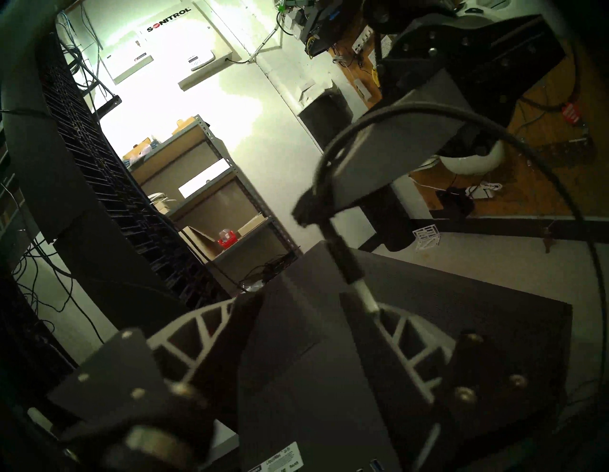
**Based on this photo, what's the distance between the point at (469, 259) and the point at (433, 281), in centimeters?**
approximately 115.7 centimeters

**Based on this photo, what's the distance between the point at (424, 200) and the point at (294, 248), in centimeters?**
approximately 91.5 centimeters

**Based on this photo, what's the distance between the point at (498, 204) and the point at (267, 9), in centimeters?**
approximately 191.5 centimeters

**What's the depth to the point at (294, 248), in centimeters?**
approximately 157.5 centimeters

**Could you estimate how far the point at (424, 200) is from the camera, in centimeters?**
approximately 147.8 centimeters

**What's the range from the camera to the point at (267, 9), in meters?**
approximately 1.368 meters

